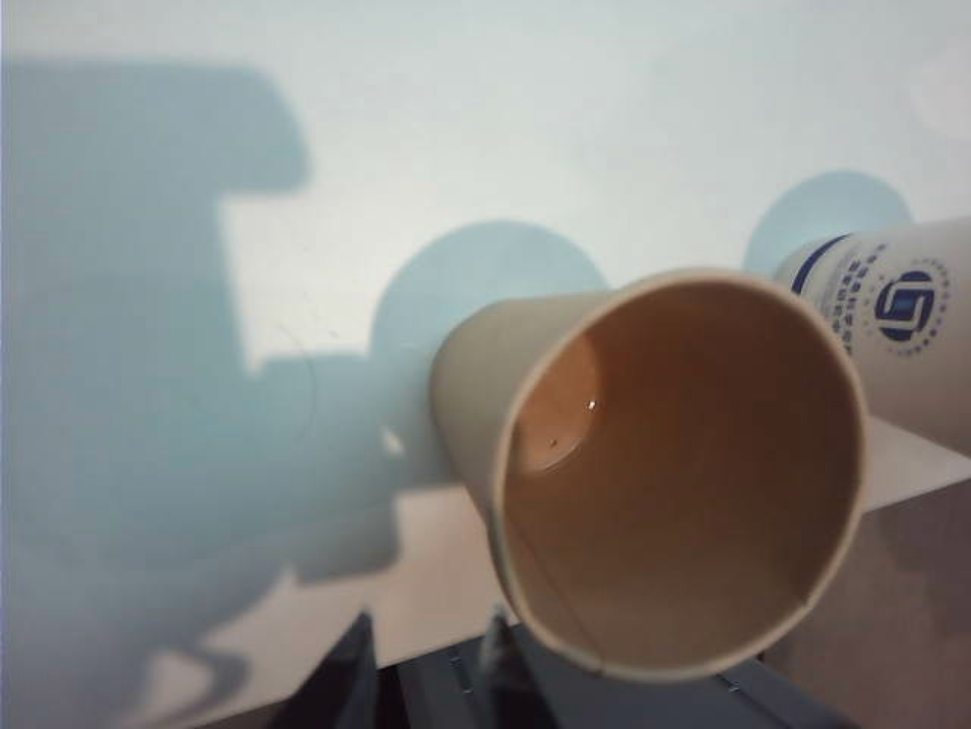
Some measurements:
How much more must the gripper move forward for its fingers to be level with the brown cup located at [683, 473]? In the gripper's forward direction, the gap from the tips to the brown cup located at [683, 473] measures 7.9 centimeters.
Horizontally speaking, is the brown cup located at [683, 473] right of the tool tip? Yes.
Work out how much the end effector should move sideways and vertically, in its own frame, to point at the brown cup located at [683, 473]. The alignment correction needed for the brown cup located at [683, 473] in gripper coordinates is 5.7 centimeters right and 3.2 centimeters down.
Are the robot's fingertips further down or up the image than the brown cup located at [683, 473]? The robot's fingertips are further down in the image.
